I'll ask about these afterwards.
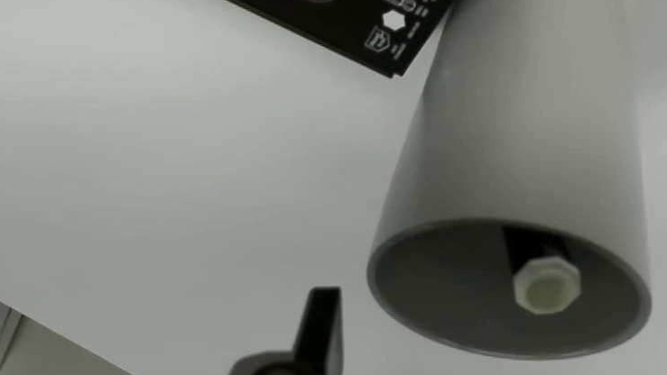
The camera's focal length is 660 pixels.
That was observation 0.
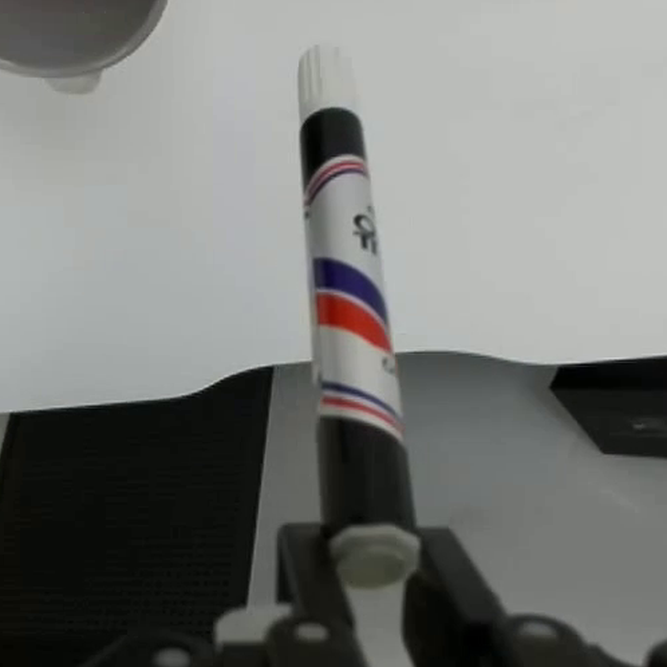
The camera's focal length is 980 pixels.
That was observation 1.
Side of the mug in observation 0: right.
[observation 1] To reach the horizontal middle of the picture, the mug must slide right.
